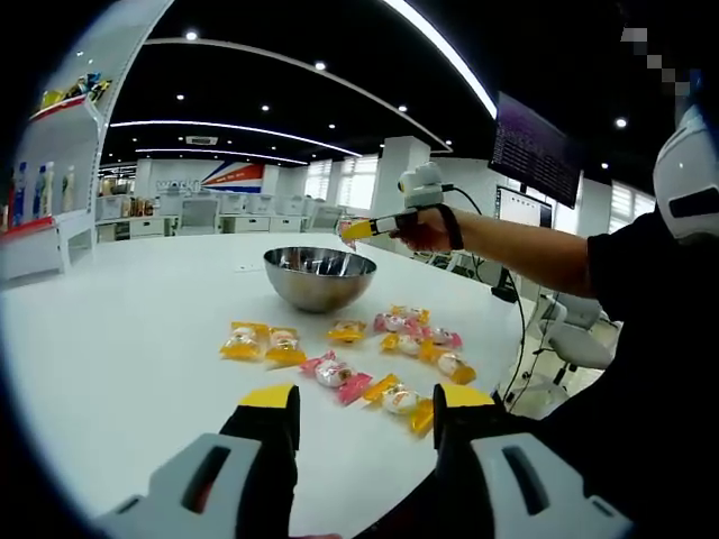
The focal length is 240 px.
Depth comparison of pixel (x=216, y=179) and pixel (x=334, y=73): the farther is pixel (x=216, y=179).
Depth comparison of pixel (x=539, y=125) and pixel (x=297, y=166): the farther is pixel (x=297, y=166).
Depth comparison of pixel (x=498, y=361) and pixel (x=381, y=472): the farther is pixel (x=498, y=361).
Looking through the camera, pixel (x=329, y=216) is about 2.92m away.
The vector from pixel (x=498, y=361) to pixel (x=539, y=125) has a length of 1.00m.
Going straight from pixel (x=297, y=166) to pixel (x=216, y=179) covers 2.54m.
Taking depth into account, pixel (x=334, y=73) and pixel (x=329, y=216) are 1.97m apart.
